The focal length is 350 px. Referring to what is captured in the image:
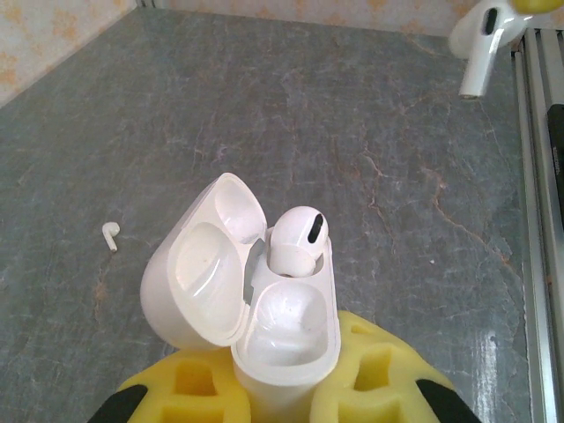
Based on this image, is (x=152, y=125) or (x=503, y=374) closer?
(x=503, y=374)

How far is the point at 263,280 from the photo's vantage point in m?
0.08

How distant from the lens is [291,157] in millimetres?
411

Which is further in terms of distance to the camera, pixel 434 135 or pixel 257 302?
pixel 434 135

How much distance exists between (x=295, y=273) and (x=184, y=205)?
30.8cm

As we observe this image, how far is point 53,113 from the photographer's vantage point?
19.73 inches

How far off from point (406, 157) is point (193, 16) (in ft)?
1.71

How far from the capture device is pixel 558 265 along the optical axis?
0.31 m

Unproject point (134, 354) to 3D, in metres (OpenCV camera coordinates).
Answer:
(-0.118, 0.117, 0.283)

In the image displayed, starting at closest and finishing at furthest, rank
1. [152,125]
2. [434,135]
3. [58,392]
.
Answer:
[58,392] → [434,135] → [152,125]

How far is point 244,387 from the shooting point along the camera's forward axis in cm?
6.2

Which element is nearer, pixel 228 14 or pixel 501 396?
pixel 501 396

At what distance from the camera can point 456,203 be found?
0.35 meters

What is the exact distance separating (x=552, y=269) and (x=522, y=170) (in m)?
0.12

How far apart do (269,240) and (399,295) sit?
239 mm

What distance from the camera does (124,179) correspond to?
40.7cm

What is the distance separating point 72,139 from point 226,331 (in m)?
0.49

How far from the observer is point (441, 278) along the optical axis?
0.30m

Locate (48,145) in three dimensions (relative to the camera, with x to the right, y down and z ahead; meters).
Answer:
(-0.305, -0.088, 0.456)

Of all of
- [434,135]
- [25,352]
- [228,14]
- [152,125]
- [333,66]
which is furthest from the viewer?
[228,14]

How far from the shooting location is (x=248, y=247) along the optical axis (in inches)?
3.39

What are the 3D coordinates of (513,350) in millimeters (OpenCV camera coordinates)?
(182, 107, 266)

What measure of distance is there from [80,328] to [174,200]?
0.499 ft
